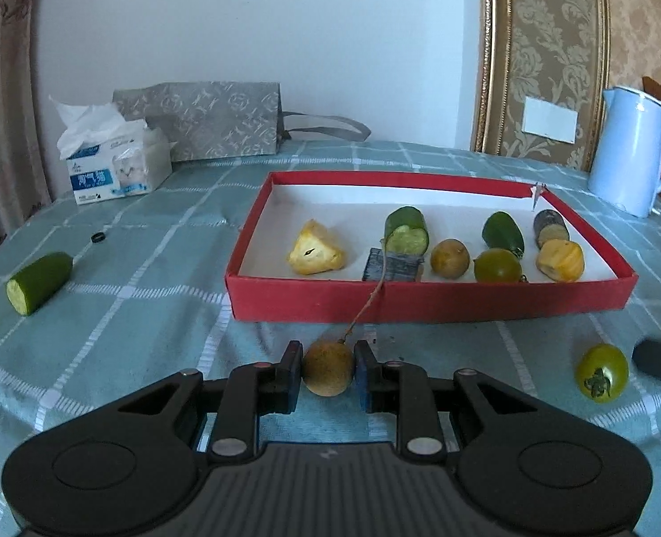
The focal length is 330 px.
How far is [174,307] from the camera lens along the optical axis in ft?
0.668

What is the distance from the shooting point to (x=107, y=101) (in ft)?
2.225

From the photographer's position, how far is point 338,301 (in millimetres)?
182

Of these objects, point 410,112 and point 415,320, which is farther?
point 410,112

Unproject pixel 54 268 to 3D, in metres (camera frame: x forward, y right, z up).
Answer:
(0.205, -0.228, 0.001)

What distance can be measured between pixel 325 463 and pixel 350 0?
33.01 inches

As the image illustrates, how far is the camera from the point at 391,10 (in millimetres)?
592

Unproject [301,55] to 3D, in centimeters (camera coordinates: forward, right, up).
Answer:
(65.7, -6.7, 49.3)

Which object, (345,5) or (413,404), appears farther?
(345,5)

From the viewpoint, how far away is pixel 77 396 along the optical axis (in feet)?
0.443

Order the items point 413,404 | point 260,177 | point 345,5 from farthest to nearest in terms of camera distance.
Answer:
point 345,5, point 260,177, point 413,404

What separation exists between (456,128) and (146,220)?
0.732 metres

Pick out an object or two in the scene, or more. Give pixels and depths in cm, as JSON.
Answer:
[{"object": "red box", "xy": [429, 297], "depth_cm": 18.1}, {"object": "grey bag", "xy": [211, 122], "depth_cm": 45.8}, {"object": "dark block", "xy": [391, 264], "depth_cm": 18.7}, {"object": "longan", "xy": [328, 368], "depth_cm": 13.1}, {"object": "yellow chunk", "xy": [316, 255], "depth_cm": 21.9}, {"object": "tissue pack", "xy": [113, 160], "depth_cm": 34.3}]

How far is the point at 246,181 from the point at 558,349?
377 mm

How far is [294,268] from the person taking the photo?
0.226 metres

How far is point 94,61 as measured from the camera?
0.608 meters

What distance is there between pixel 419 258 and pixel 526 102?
701mm

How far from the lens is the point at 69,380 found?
142mm
